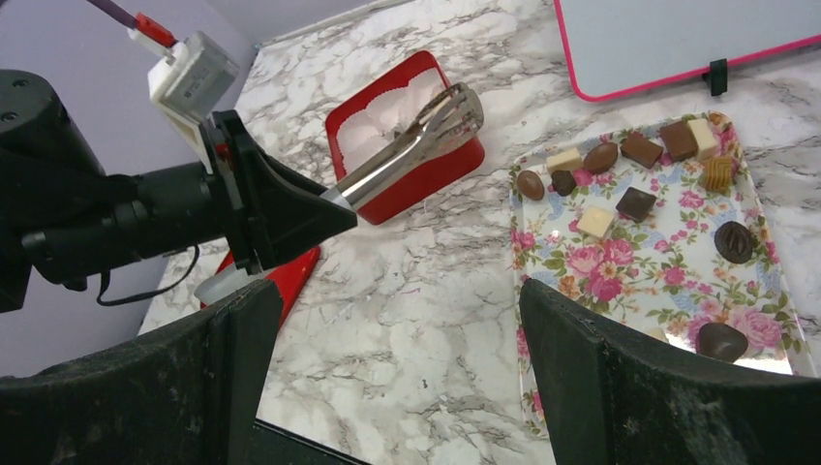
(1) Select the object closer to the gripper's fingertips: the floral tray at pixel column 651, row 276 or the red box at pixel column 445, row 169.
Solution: the floral tray
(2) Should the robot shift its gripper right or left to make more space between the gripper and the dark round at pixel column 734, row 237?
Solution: left
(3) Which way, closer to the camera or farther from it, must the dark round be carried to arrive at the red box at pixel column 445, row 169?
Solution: farther
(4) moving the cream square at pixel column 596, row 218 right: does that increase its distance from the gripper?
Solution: yes
